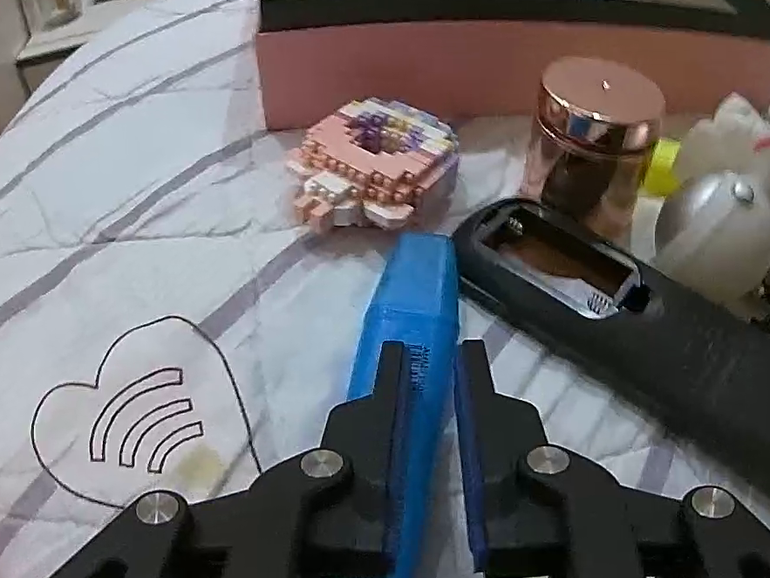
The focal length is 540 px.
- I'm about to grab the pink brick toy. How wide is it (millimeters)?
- 58 millimeters
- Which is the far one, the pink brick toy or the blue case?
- the pink brick toy
